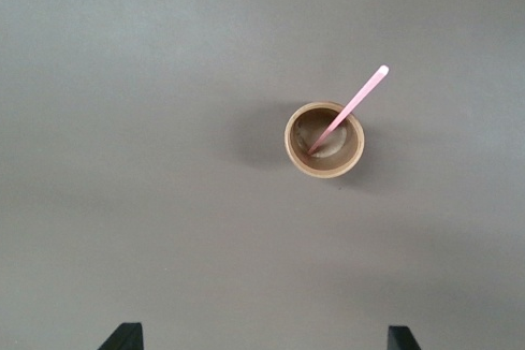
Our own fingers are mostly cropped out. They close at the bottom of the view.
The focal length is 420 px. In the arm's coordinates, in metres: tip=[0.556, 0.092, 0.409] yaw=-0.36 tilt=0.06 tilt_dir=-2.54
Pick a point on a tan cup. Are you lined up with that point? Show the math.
Tan cup: pixel (335, 161)
Going straight down, the gripper lands at: (295, 179)
Error right in the image: about 0.048 m
Error up in the image: about 0.034 m
Image right, in the arm's axes = (cos(yaw), sin(yaw)) = (cos(-0.36), sin(-0.36)) = (0.936, -0.352)
Image up, in the arm's axes = (-sin(yaw), cos(yaw)) = (0.352, 0.936)
Move = error right * image right + error up * image up = 0.048 * (0.936, -0.352) + 0.034 * (0.352, 0.936) = (0.057, 0.015) m
Goal = tip + move = (0.556, 0.092) + (0.057, 0.015) = (0.613, 0.107) m
Length of the move = sqrt(0.057^2 + 0.015^2) = 0.059 m
Lined up (within 0.02 m)? 0.059 >= 0.02, so no
